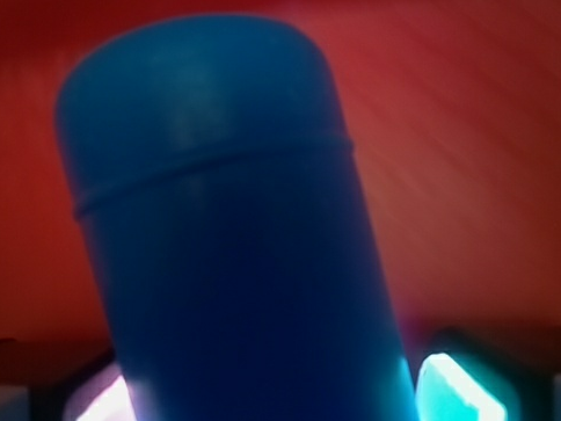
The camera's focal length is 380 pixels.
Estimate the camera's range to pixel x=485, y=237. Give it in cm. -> Around 10.0 centimeters.
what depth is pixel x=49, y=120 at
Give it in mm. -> 106 millimeters or so.
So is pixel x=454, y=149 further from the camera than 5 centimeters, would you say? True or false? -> True.
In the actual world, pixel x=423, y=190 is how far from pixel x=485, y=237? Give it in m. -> I'd say 0.021 meters.
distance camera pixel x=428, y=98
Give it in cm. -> Roughly 10.1 centimeters.
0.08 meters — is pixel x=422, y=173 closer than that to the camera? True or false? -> False.
